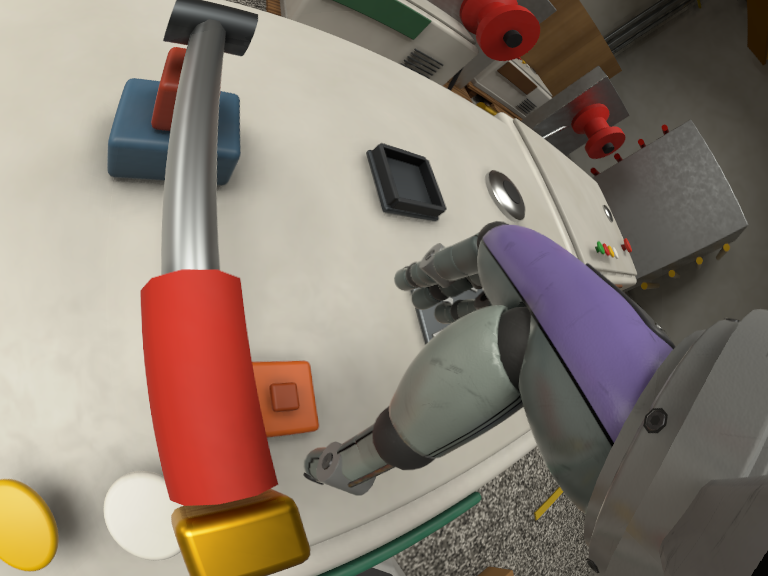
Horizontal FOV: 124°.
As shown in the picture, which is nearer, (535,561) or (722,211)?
(535,561)

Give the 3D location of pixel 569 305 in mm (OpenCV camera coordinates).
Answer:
(40, 4, 69)

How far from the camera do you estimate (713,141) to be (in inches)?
130.69

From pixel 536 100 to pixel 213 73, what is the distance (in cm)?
417.8

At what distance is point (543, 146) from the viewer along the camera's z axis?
1.404 m

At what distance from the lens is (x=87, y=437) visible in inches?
6.55

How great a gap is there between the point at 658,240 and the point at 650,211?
0.330 m

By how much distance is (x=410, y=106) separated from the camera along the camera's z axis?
0.596 meters

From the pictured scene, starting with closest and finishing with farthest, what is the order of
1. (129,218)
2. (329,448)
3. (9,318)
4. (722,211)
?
(329,448), (9,318), (129,218), (722,211)

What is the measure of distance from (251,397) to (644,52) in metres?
7.109

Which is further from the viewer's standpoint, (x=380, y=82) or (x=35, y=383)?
(x=380, y=82)

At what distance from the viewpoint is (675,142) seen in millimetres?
2696

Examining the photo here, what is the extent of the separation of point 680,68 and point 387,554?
688.7 centimetres

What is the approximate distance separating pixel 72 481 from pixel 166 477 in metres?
0.156

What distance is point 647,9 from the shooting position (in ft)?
10.334

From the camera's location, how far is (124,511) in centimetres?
13.2

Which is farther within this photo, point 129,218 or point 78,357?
point 129,218

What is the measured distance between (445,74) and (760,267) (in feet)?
16.578

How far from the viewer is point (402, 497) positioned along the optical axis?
11.75 inches

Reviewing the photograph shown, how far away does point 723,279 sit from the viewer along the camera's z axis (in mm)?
3413

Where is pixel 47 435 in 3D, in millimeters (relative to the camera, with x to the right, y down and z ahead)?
(-228, 100, 147)

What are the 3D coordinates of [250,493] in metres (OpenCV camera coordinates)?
(-0.044, 0.067, 0.097)

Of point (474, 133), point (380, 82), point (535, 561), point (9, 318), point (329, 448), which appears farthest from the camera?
point (535, 561)
